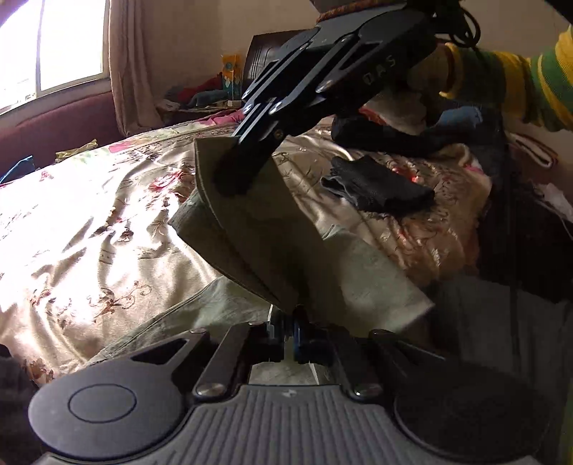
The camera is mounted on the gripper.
Prompt: what is distance of the bed at (90, 222) to the camera
Response: Approx. 43.0 cm

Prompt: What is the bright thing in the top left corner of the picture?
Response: A window.

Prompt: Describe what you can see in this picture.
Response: A black gripper at the bottom is over an olive-green garment on a bed with a floral beige cover, while another black gripper held by someone in a striped sleeve pinches part of the garment, with a window and curtain in the background.

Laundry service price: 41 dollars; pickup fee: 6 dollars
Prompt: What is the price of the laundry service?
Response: 41 dollars

Prompt: Given 290 cm, is the spot at pixel (110, 132) nearer the camera than that?
Response: Yes

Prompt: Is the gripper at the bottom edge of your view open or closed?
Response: It looks closed, with its fingers together.

